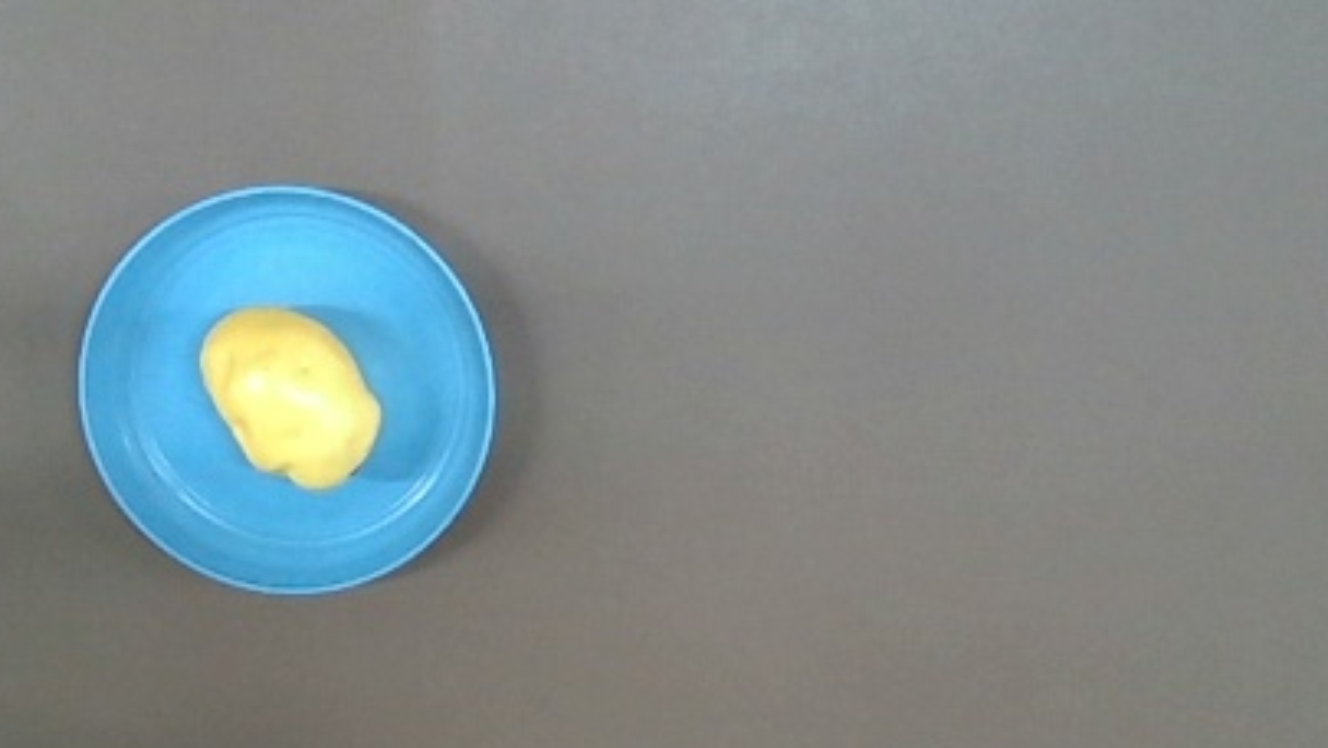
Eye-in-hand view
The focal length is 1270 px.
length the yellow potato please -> approx. 9.0 centimetres
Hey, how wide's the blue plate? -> approx. 19.7 centimetres
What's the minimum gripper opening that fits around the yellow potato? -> approx. 6.2 centimetres
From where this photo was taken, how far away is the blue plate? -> approx. 60.8 centimetres
